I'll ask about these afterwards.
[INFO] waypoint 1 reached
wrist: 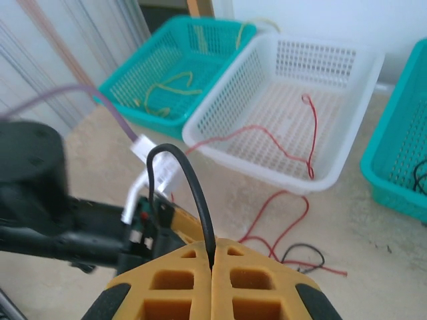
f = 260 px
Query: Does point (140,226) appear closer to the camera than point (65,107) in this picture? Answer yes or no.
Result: Yes
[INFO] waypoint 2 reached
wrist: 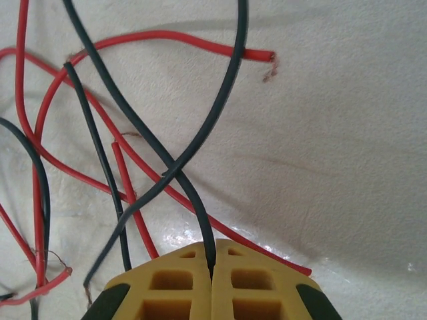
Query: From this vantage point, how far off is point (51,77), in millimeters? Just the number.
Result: 135
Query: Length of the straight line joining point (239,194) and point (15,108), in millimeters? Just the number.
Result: 136
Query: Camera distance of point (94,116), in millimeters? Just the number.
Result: 129
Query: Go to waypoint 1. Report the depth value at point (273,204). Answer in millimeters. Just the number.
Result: 466
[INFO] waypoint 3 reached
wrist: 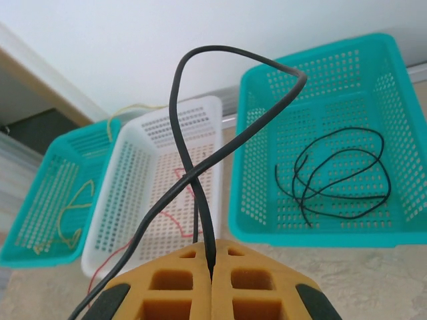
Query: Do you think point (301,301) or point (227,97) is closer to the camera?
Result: point (301,301)
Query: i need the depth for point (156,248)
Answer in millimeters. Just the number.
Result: 531
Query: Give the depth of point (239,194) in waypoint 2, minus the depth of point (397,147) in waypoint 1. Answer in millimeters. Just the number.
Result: -364
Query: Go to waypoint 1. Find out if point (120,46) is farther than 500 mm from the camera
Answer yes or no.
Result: Yes
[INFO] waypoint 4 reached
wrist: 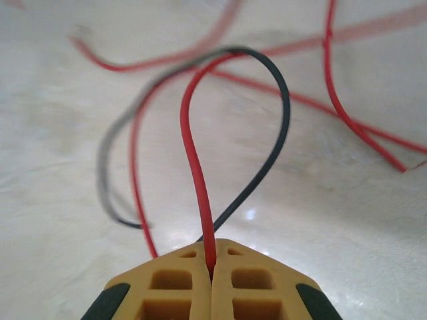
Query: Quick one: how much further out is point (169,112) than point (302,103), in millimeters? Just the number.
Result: 31
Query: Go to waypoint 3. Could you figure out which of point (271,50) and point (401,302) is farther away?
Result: point (271,50)
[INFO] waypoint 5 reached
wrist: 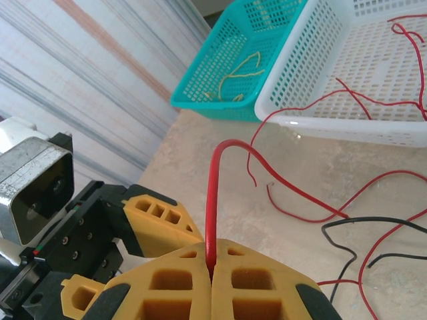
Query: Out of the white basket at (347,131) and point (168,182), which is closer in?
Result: white basket at (347,131)
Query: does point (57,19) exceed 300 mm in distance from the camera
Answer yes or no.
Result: Yes
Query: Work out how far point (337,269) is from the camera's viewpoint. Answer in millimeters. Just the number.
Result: 340
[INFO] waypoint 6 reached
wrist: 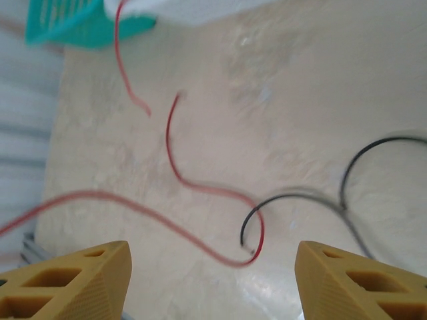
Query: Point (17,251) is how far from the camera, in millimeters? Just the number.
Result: 626
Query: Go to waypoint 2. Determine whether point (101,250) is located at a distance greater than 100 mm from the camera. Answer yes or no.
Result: Yes
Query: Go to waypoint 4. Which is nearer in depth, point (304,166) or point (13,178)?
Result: point (304,166)
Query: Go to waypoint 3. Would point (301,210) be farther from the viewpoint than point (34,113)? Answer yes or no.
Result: No
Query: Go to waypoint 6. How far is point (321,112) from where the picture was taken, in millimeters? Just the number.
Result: 234
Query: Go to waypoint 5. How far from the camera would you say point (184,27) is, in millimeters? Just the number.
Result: 829
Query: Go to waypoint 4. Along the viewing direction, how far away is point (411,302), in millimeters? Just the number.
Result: 131
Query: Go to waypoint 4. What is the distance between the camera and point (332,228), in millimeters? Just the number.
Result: 143
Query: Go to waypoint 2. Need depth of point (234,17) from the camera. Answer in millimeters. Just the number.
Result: 97
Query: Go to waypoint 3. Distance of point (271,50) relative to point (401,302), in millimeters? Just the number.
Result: 469
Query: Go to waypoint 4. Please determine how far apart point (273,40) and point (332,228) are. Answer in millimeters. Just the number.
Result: 112
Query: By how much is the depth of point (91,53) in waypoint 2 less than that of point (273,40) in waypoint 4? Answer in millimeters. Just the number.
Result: 32
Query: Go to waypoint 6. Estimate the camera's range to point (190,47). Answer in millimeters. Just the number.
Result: 348
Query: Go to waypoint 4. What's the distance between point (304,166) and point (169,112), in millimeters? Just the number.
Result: 94
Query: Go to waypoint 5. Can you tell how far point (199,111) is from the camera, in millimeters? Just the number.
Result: 602
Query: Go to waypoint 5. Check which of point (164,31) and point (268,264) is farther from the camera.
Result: point (164,31)
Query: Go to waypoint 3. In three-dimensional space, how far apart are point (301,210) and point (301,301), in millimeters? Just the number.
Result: 409
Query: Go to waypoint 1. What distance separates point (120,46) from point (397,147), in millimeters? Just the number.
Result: 786
